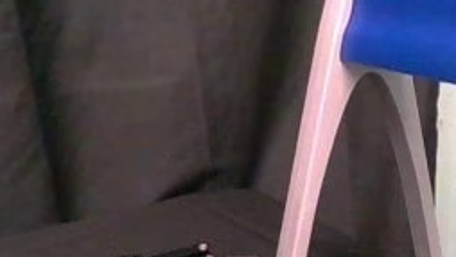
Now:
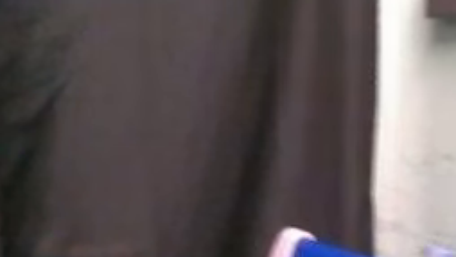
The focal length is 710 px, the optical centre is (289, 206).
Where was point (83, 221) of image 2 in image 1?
[110, 3]
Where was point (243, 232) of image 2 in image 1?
[291, 17]
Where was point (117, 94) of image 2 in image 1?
out of view
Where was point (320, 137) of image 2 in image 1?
out of view
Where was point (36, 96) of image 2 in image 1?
out of view
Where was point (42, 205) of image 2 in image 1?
out of view
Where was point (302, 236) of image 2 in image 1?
out of view
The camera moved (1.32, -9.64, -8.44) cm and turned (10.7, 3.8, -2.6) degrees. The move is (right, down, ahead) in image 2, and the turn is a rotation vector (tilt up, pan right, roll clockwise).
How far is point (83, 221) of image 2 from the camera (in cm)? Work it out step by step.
Match in image 1: (110, 3)
Lens distortion: small
Without the rotation = (110, 3) rotated by (-10.7, -3.8, 2.6) degrees = (73, 130)
Disparity in y = 130 - 221 = -91 px
Pixels from centre = 130 - 206 = -76 px
Depth = (focal length * move down - pixels from centre * move ahead) / disparity = (710 * (-9.64) - (-76) * (-8.44)) / (-91) = (-6844.4 - 641.44) / (-91) = -7485.84 / (-91) = 82.3 cm
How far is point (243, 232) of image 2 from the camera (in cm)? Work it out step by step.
Match in image 1: (291, 17)
Lens distortion: small
Without the rotation = (291, 17) rotated by (-10.7, -3.8, 2.6) degrees = (250, 153)
Disparity in y = 153 - 232 = -79 px
Pixels from centre = 153 - 206 = -53 px
Depth = (focal length * move down - pixels from centre * move ahead) / disparity = (710 * (-9.64) - (-53) * (-8.44)) / (-79) = (-6844.4 - 447.32) / (-79) = -7291.72 / (-79) = 92.3 cm
